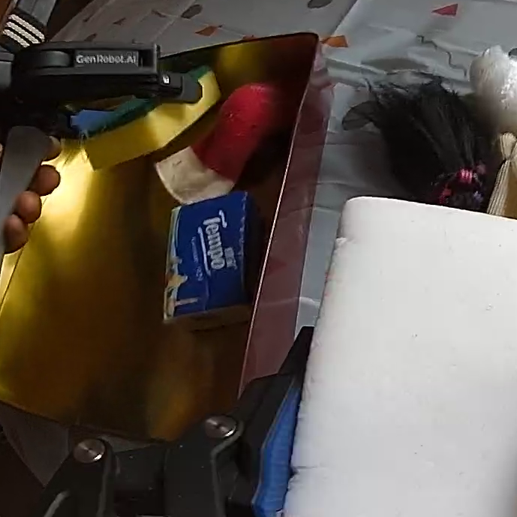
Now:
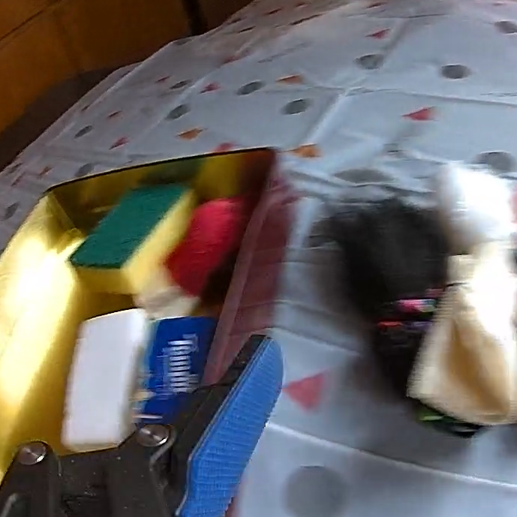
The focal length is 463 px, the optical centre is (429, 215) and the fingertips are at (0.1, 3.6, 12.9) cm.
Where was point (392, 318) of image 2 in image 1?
[443, 190]
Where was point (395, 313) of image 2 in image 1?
[445, 185]
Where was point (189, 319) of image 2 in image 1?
[222, 199]
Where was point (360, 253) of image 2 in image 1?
[402, 133]
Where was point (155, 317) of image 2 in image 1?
[186, 202]
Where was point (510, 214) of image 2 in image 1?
out of view
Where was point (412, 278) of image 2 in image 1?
[457, 156]
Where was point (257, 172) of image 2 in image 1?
[297, 56]
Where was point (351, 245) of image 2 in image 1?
[390, 127]
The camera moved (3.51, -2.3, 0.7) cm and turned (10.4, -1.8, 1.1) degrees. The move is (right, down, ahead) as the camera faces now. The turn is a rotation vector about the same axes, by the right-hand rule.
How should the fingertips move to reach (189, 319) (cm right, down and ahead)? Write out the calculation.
Same point in image 1: (222, 199)
Lens distortion: too large to triangulate
Estimated depth ≈ 23.8 cm
Right of the camera ≈ -13.9 cm
Down from the camera ≈ 6.0 cm
Offset = (right, down, depth) − fingertips = (-13.9, 6.0, 23.8) − (0.1, 3.6, 12.9) = (-14.0, 2.4, 10.9) cm
Between the fingers? no
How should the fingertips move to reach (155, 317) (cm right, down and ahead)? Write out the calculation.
Same point in image 1: (186, 202)
Lens distortion: too large to triangulate
Estimated depth ≈ 26.0 cm
Right of the camera ≈ -18.0 cm
Down from the camera ≈ 6.7 cm
Offset = (right, down, depth) − fingertips = (-18.0, 6.7, 26.0) − (0.1, 3.6, 12.9) = (-18.1, 3.1, 13.1) cm
Between the fingers? no
